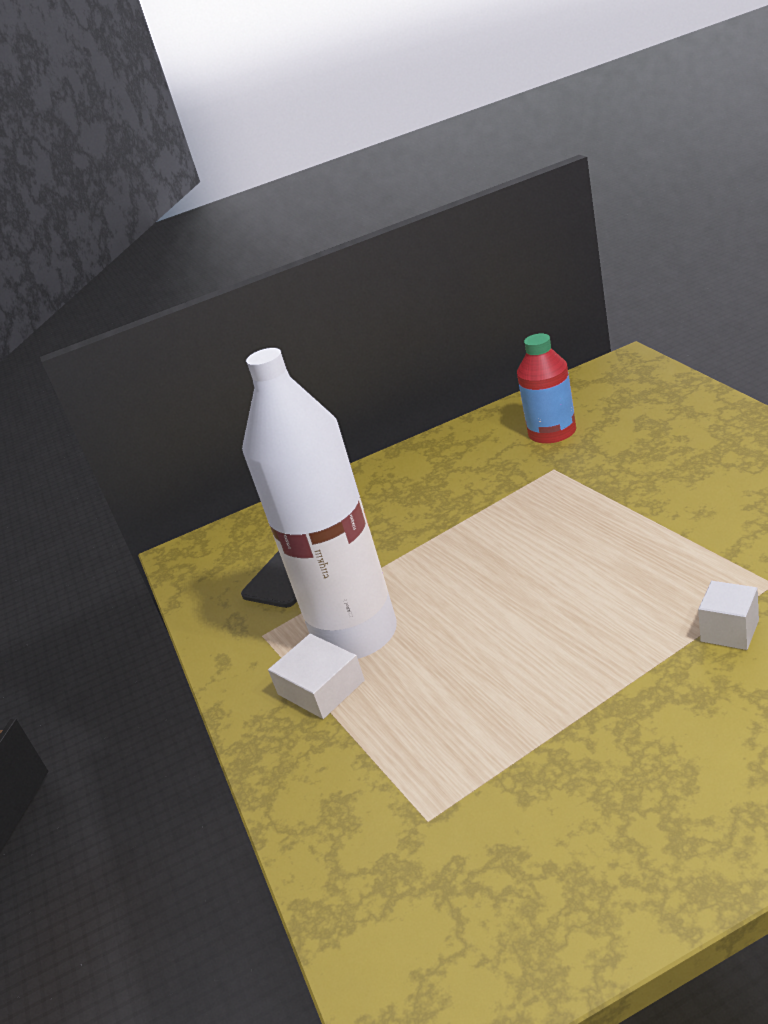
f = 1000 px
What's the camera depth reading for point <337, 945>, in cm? 72.0 centimeters.
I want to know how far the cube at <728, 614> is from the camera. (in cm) Roughly 84.8 centimeters from the viewpoint.
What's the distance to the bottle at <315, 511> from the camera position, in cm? It's 88.0 centimeters away.
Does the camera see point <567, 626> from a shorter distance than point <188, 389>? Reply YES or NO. YES
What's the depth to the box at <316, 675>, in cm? About 91.5 centimeters from the camera.
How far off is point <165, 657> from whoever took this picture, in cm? I'd estimate 205.2 centimeters.
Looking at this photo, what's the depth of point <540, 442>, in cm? Close to 122.5 centimeters.
